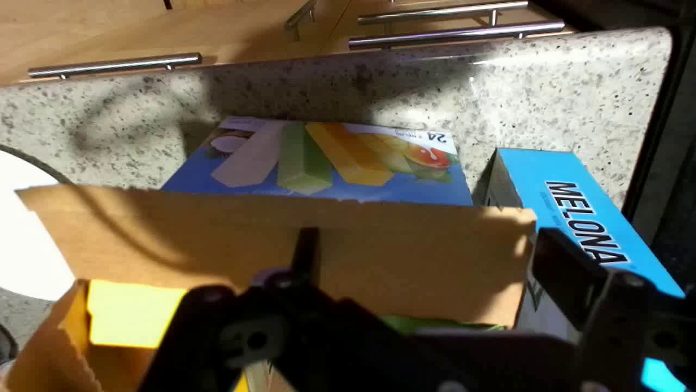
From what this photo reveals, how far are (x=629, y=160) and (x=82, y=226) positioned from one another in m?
0.407

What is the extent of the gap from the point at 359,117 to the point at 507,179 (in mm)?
137

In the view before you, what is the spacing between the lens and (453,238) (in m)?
0.155

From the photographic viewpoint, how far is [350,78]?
0.341 m

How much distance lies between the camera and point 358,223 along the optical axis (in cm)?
15.5

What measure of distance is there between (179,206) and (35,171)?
377 millimetres

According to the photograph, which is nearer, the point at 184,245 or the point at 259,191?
the point at 184,245

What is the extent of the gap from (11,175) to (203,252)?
1.306 ft

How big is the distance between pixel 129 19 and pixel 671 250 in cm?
106.9

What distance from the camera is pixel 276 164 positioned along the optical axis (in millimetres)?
291

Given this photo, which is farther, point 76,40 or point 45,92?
point 76,40

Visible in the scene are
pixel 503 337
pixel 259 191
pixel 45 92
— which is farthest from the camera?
pixel 45 92

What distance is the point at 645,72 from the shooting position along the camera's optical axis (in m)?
0.311

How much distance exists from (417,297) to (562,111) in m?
0.248

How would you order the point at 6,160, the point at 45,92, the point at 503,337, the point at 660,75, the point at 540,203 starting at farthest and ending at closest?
the point at 6,160 > the point at 45,92 > the point at 660,75 > the point at 540,203 > the point at 503,337

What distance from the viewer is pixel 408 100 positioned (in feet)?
1.135

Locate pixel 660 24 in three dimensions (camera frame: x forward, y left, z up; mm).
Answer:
(310, -240, 134)

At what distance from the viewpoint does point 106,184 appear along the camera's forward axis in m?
0.431

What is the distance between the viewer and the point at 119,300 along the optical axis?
18.8 cm

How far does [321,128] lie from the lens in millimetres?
345

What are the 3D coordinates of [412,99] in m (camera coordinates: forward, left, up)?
(0.345, -0.054, 0.084)

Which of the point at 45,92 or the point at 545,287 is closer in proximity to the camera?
the point at 545,287

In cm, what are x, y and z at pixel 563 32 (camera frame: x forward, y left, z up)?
(37.7, -20.0, 15.5)
